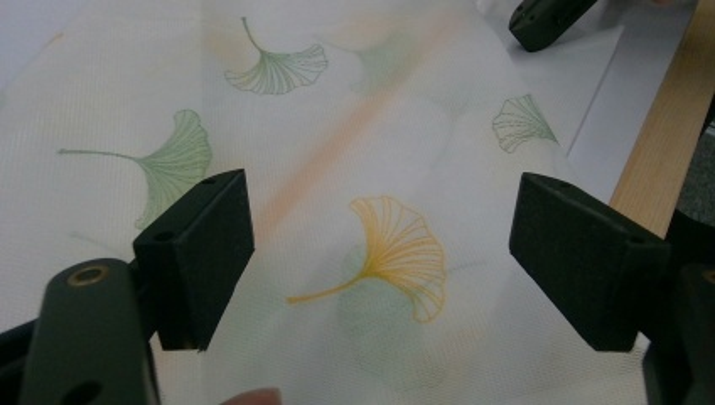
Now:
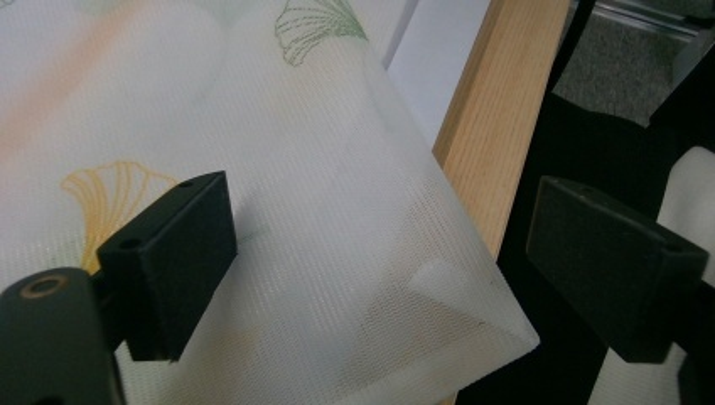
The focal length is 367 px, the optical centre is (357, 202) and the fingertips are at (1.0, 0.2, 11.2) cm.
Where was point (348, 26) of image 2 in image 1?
[546, 132]
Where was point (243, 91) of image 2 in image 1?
[470, 165]
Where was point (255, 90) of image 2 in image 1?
[478, 165]
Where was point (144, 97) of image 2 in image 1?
[397, 156]
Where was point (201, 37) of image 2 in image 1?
[438, 123]
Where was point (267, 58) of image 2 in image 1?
[486, 144]
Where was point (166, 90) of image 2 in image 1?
[412, 154]
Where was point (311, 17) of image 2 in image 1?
[520, 122]
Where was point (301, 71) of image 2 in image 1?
[512, 157]
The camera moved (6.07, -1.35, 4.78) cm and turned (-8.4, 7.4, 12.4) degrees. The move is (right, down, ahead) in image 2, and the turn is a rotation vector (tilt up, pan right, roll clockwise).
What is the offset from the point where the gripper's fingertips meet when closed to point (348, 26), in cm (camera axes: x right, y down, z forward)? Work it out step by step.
Same point in image 1: (546, 132)
Lens distortion: small
With the camera's turn undone = (546, 132) rotated by (8.4, -7.4, -12.4) degrees = (472, 46)
Disparity in x = 472 - 348 = 124 px
Pixels from centre = 472 - 357 = 115 px
Depth = (focal length * move right - pixels from centre * move ahead) / disparity = (367 * 6.07 - 115 * 4.78) / 124 = (2227.69 - 549.7) / 124 = 1677.99 / 124 = 13.5 cm
Right of the camera = (x - centre x) * depth / focal length = (348 - 357) * 13.5 / 367 = -0.3 cm
Down from the camera = (y - centre y) * depth / focal length = (26 - 202) * 13.5 / 367 = -6.5 cm
Offset = (right, down, depth) - fingertips = (-0.3, -6.5, 13.5) - (1.0, 0.2, 11.2) = (-1.3, -6.7, 2.3) cm
Would the fingertips close on that exact spot? no
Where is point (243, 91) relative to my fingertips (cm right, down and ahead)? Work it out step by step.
Same point in image 1: (470, 165)
Lens distortion: small
With the camera's turn undone = (470, 165) rotated by (8.4, -7.4, -12.4) degrees = (406, 93)
Disparity in x = 406 - 243 = 163 px
Pixels from centre = 406 - 357 = 49 px
Depth = (focal length * move right - pixels from centre * move ahead) / disparity = (367 * 6.07 - 49 * 4.78) / 163 = (2227.69 - 234.22) / 163 = 1993.47 / 163 = 12.2 cm
Right of the camera = (x - centre x) * depth / focal length = (243 - 357) * 12.2 / 367 = -3.8 cm
Down from the camera = (y - centre y) * depth / focal length = (91 - 202) * 12.2 / 367 = -3.7 cm
Offset = (right, down, depth) - fingertips = (-3.8, -3.7, 12.2) - (1.0, 0.2, 11.2) = (-4.8, -3.9, 1.0) cm
Would the fingertips close on that exact spot? no
